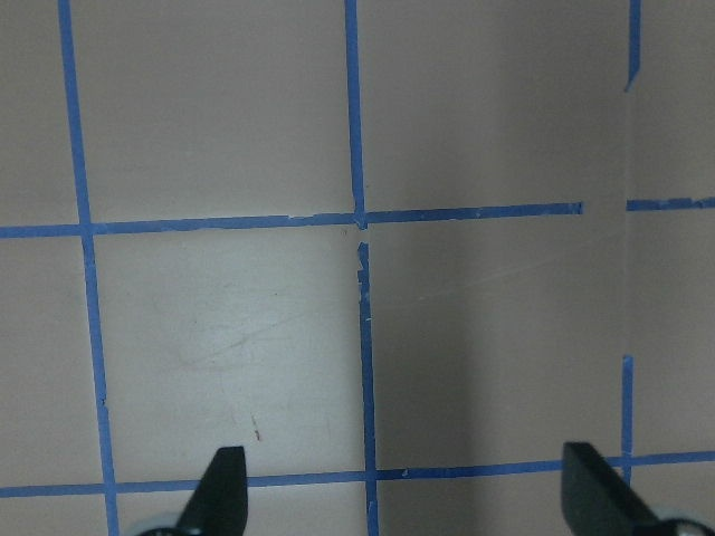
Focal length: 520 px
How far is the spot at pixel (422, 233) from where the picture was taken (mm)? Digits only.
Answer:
459
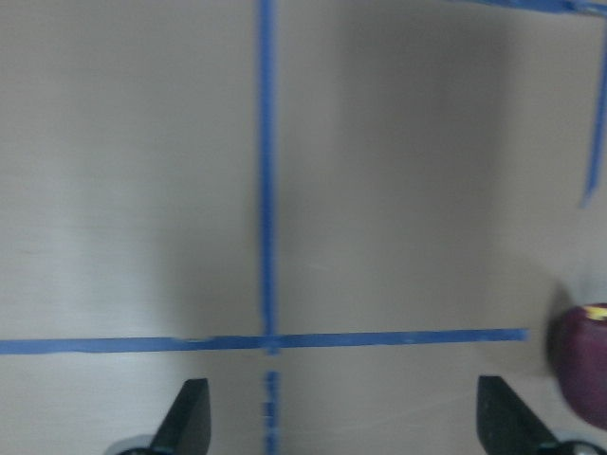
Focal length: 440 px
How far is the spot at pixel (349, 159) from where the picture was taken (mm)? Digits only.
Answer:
299
